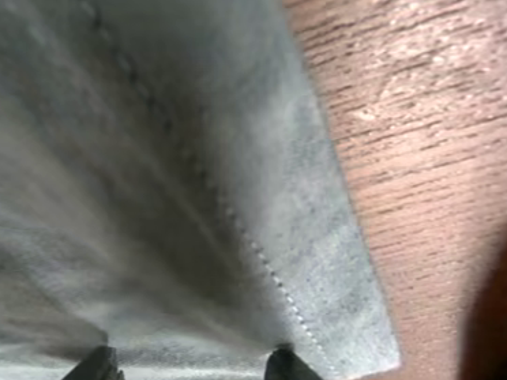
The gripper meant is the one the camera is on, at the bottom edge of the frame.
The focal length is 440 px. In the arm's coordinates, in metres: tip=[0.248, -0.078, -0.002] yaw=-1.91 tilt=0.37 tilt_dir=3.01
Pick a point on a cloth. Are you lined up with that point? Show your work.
Cloth: pixel (51, 181)
Where the gripper would land: (187, 339)
Gap right in the image ≈ -0.020 m
Gap up in the image ≈ 0.049 m
Image right, in the arm's axes = (cos(yaw), sin(yaw)) = (cos(-1.91), sin(-1.91)) = (-0.333, -0.943)
Image up, in the arm's axes = (-sin(yaw), cos(yaw)) = (0.943, -0.333)
Move = gap right × image right + gap up × image up = -0.020 × (-0.333, -0.943) + 0.049 × (0.943, -0.333) = (0.053, 0.003) m
Goal = tip + move = (0.248, -0.078) + (0.053, 0.003) = (0.301, -0.075) m
Distance to move = √(0.053² + 0.003²) = 0.053 m
Lined up (within 0.02 m)? 0.053 ≥ 0.02, so no
